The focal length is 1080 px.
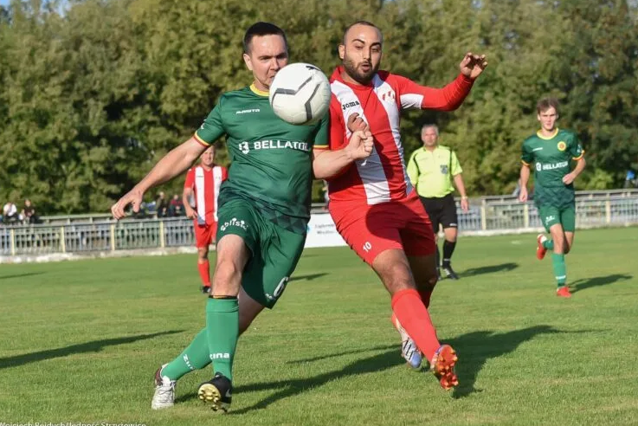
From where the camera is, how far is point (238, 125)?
7.12 meters

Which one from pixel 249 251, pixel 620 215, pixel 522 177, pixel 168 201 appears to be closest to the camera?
pixel 249 251

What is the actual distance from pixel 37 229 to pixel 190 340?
2469 cm

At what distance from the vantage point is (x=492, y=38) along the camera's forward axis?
68368mm

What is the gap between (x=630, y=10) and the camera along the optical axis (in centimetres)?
6334

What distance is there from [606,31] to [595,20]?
2.06m

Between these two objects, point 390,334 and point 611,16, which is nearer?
point 390,334

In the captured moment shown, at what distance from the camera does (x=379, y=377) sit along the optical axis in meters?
7.98

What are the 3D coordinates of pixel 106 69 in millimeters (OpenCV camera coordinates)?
(-11198, -7534, 56911)

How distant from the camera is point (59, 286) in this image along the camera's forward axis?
69.4 feet

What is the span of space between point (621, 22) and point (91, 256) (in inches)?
1530

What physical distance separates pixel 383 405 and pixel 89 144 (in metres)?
52.2

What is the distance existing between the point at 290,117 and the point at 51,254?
29017mm

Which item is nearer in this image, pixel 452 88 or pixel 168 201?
pixel 452 88

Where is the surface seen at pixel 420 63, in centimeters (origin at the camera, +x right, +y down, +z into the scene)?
(561, -827, 5986)

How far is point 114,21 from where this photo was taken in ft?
194

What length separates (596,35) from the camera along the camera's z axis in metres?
61.5

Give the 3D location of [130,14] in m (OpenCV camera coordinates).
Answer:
(-10.39, -10.94, 59.58)

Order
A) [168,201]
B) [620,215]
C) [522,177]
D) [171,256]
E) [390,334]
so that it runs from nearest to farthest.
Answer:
[390,334] → [522,177] → [171,256] → [620,215] → [168,201]

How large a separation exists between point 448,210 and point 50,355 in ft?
32.3

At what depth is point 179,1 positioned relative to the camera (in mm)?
56669

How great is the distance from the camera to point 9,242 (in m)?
33.9

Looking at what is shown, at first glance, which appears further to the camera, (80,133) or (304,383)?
(80,133)
